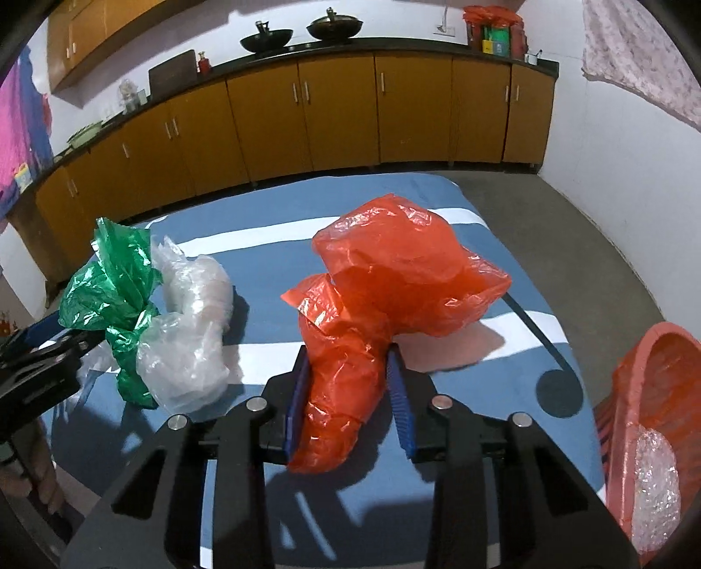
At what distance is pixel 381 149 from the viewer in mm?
1370

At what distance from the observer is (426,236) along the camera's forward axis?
0.10 meters

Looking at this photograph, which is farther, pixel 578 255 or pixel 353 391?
pixel 578 255

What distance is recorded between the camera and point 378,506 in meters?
0.09

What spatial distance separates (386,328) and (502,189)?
1580mm

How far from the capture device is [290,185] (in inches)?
12.65

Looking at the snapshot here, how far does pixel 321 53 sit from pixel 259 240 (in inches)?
50.93

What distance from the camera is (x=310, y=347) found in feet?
0.34

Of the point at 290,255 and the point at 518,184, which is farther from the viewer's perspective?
the point at 518,184

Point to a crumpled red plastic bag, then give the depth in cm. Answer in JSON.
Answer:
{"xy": [394, 280], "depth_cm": 9.9}

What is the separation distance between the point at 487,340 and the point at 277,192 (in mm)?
281

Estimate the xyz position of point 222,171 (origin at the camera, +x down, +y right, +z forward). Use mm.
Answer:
(-662, -747, 1358)

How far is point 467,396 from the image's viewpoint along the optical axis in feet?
0.42

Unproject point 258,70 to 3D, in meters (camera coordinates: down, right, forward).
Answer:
(-1.071, -0.456, 0.973)

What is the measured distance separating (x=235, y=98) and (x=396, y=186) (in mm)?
1316

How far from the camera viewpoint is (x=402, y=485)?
0.10m

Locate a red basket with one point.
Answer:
(649, 416)

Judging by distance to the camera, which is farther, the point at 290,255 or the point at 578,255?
the point at 578,255

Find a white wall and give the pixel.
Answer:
(635, 153)

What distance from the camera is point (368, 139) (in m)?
1.32
